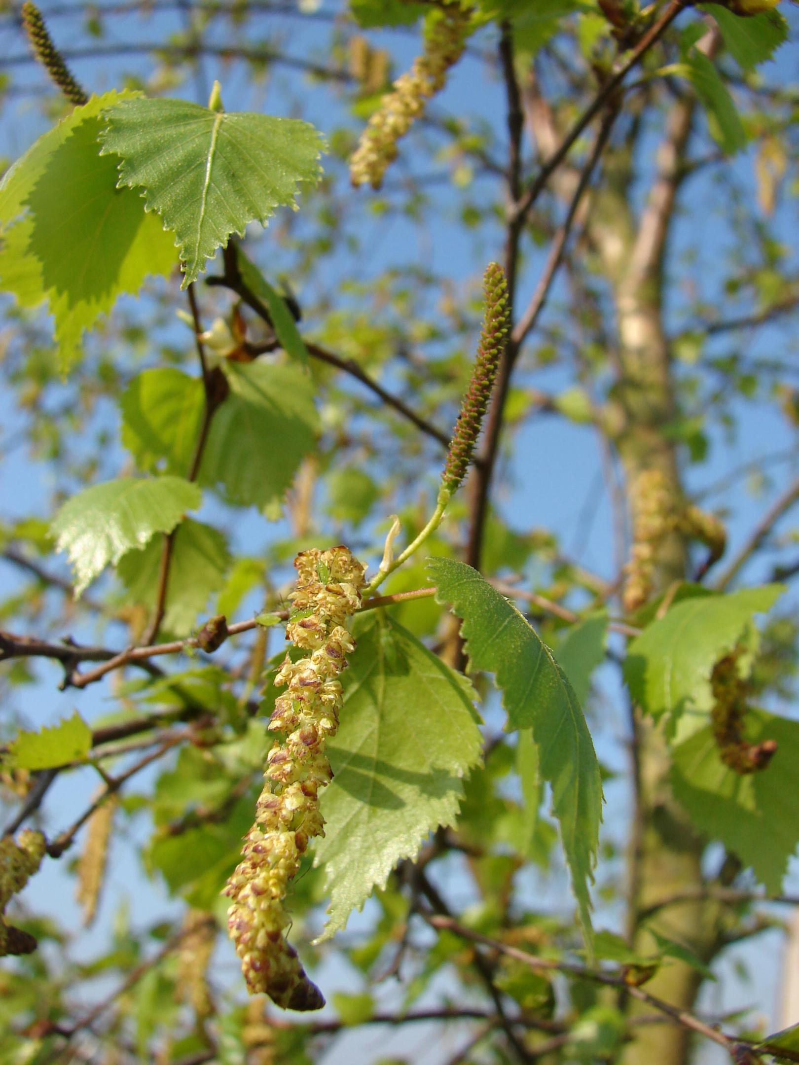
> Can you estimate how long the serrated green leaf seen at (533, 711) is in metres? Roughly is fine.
approximately 0.04 m
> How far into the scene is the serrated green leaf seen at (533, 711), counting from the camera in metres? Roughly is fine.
approximately 0.12 m
